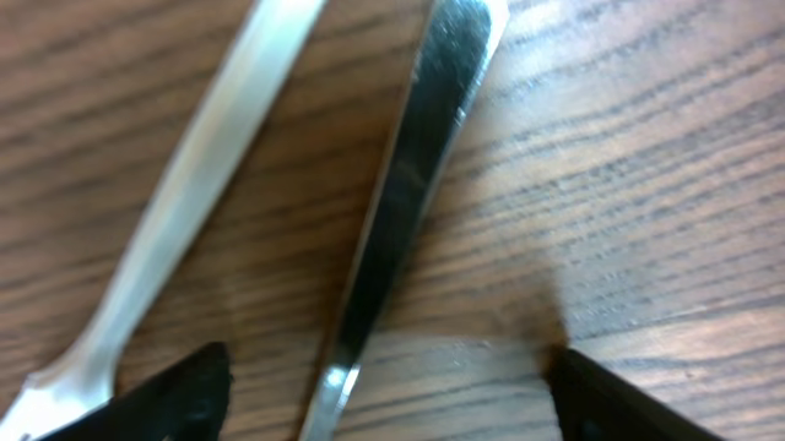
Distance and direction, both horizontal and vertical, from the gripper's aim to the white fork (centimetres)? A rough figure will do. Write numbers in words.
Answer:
Left: eight centimetres, down: one centimetre.
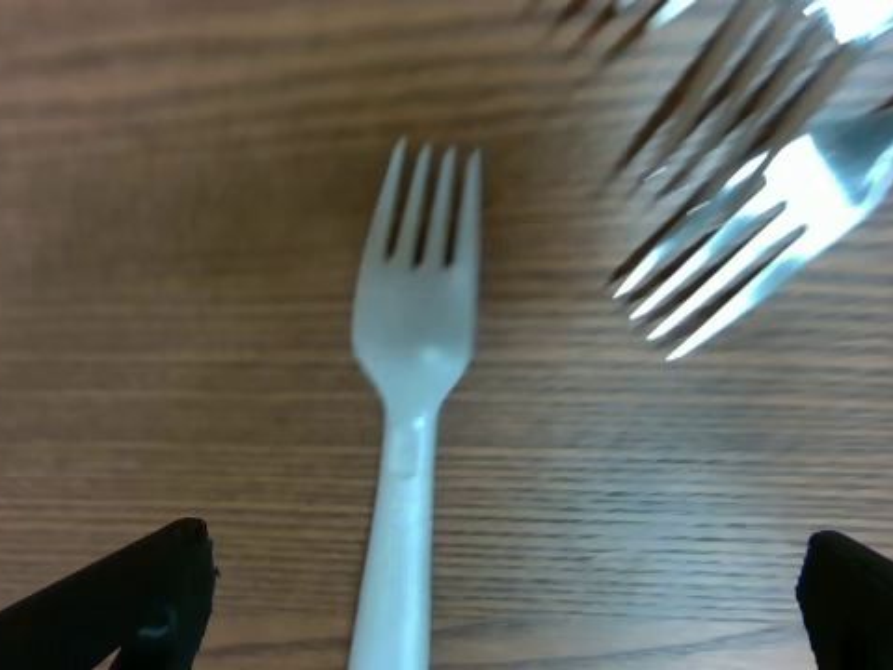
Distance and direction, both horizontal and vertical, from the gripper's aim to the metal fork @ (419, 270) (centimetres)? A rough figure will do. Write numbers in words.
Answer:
Left: two centimetres, up: three centimetres.
